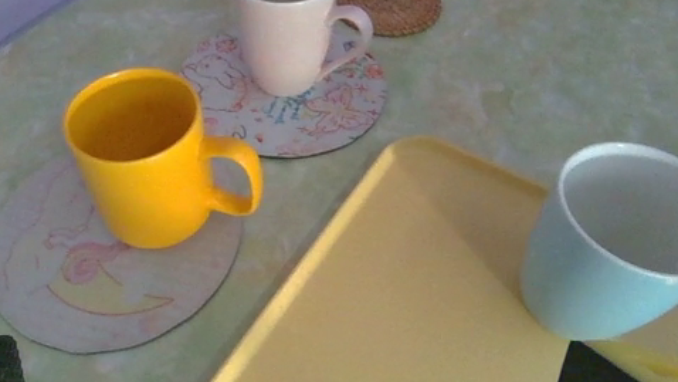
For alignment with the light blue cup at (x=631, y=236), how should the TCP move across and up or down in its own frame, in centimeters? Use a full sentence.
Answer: To center the light blue cup at (x=631, y=236) on the tool axis, the gripper moves 19.7 centimeters right and 12.3 centimeters down.
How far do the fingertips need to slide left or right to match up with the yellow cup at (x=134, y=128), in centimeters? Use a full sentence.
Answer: Laterally, the yellow cup at (x=134, y=128) lies away from the gripper tips by 10.5 centimeters left.
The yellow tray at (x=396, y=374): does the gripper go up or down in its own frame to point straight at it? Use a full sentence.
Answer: In the gripper frame, the vertical direction toward the yellow tray at (x=396, y=374) is down.
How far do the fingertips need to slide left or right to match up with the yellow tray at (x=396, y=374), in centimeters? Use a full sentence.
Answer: Laterally, the yellow tray at (x=396, y=374) lies away from the gripper tips by 6.3 centimeters right.
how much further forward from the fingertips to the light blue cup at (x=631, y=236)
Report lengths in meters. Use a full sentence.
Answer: The approach-axis offset between the TCP and the light blue cup at (x=631, y=236) is 0.191 meters.
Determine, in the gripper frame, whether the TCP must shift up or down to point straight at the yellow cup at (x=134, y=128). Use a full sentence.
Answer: To aim directly at the yellow cup at (x=134, y=128), the end effector must shift, in its own frame, down.
